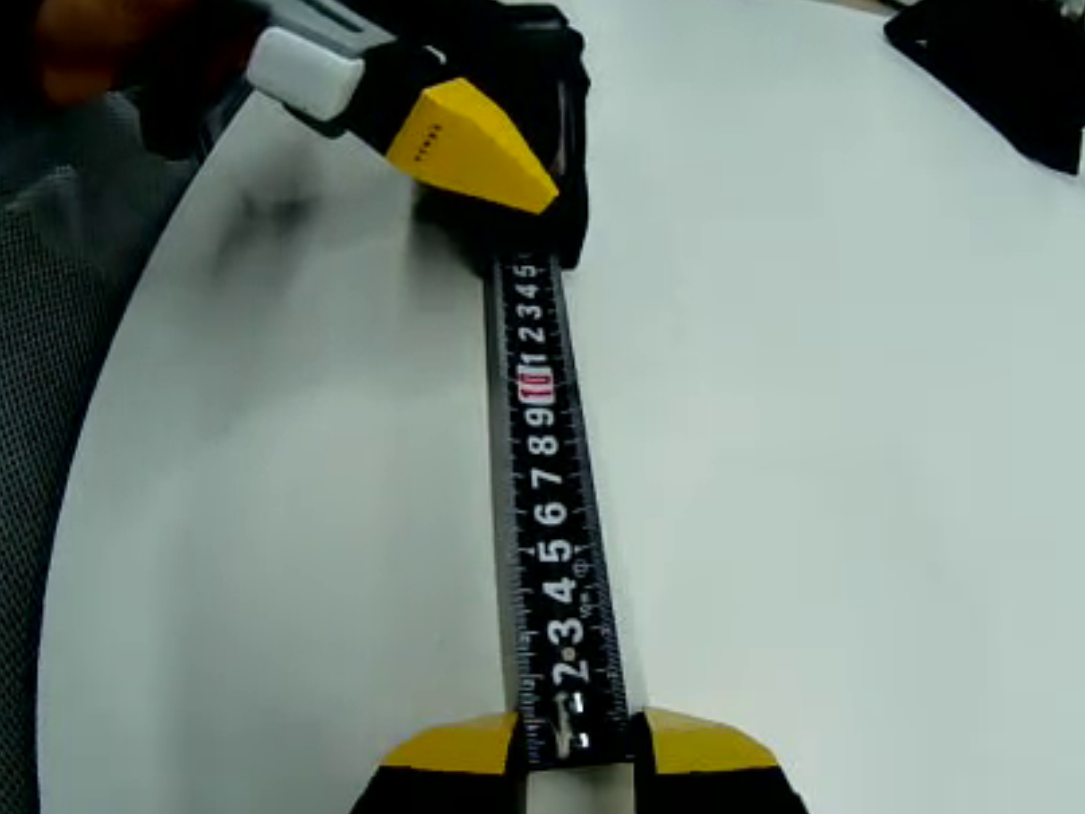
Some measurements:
Q: For a two-finger grasp, how wide is the black tape measure near (x=559, y=621)?
1: 1 cm
2: 2 cm
A: 2
Q: Depth reading at the black tape measure near (x=559, y=621)?
1: 8 cm
2: 5 cm
3: 12 cm
4: 3 cm
A: 3
